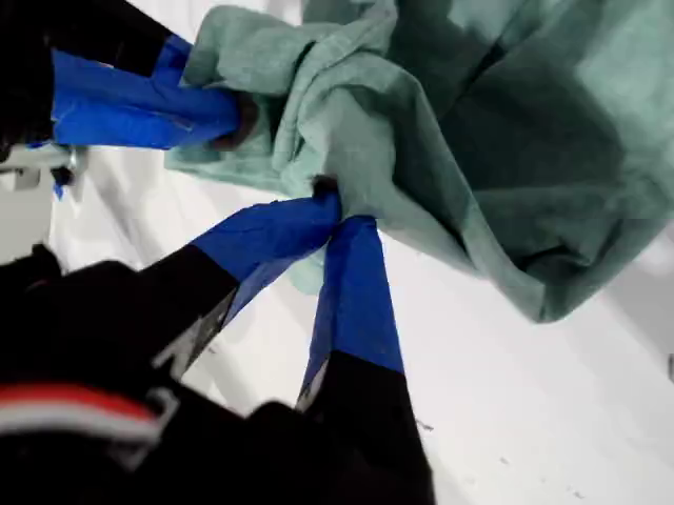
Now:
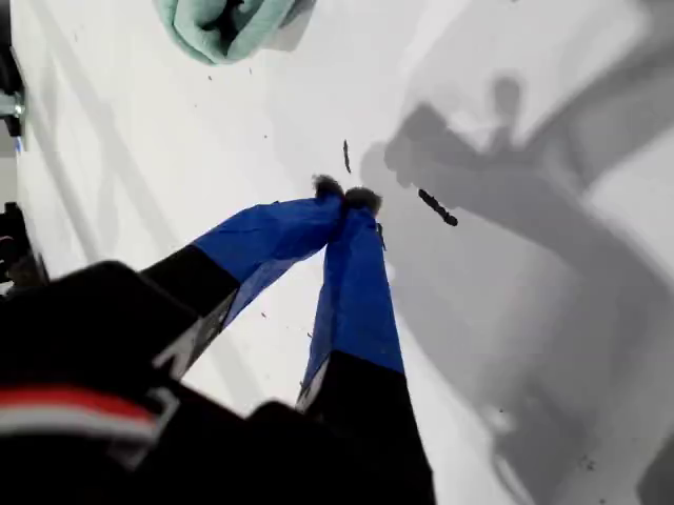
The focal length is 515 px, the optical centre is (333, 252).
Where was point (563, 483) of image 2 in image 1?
out of view
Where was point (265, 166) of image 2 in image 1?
[517, 326]
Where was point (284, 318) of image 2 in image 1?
[522, 457]
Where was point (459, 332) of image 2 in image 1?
out of view
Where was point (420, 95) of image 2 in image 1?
out of view
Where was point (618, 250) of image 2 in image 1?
out of view
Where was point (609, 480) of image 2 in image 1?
out of view
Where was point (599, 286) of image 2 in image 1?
out of view
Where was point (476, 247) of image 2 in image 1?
out of view
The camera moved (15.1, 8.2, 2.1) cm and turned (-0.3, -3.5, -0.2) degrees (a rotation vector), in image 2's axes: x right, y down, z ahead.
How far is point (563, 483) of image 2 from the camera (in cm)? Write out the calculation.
In image 1: out of view, so can't triangulate
Depth: about 16.6 cm
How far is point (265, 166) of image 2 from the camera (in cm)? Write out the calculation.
In image 1: (517, 326)
Lens distortion: small
Without the rotation = (517, 326) rotated by (0.3, 3.5, 0.2) degrees = (553, 326)
Shift in x = 553 - 265 = 288 px
Pixels from centre = 553 - 333 = 220 px
Depth = (focal length * move right - pixels from centre * move ahead) / shift = (515 * 15.1 - 220 * 2.1) / 288 = (7776.5 - 462) / 288 = 7314.5 / 288 = 25.4 cm
